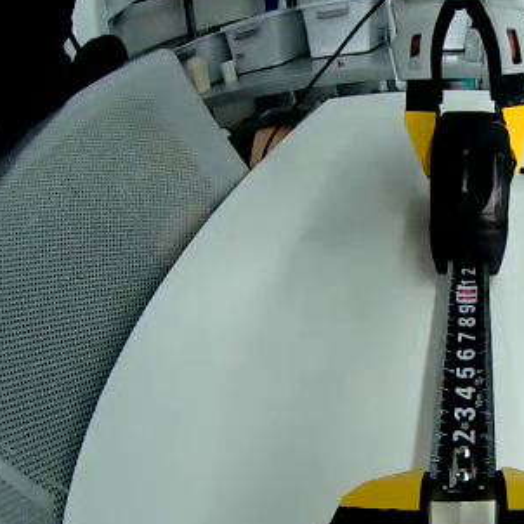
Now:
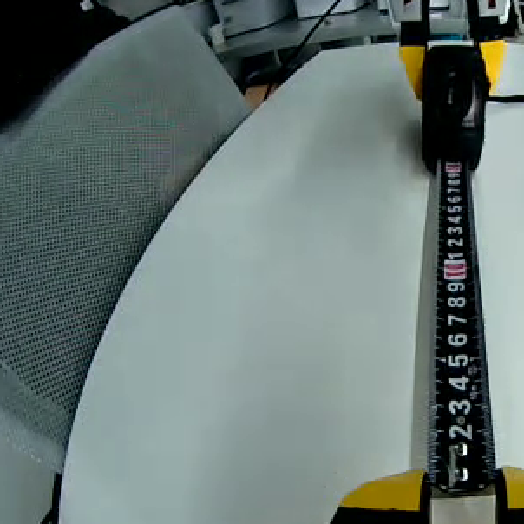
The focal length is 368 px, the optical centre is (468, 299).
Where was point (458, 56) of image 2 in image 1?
[476, 126]
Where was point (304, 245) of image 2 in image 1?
[294, 373]
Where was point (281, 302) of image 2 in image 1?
[269, 449]
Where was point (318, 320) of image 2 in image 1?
[311, 479]
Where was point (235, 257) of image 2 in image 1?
[216, 377]
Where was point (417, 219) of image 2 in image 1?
[428, 345]
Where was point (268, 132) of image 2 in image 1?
[262, 203]
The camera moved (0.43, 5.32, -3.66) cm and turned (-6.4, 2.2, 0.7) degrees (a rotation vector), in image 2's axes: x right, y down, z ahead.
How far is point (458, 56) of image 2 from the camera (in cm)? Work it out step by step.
Match in image 1: (476, 126)
Lens distortion: too large to triangulate
Depth: about 21.7 cm
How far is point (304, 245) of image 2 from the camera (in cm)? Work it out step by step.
Match in image 1: (294, 373)
Lens distortion: too large to triangulate
Depth: about 20.9 cm
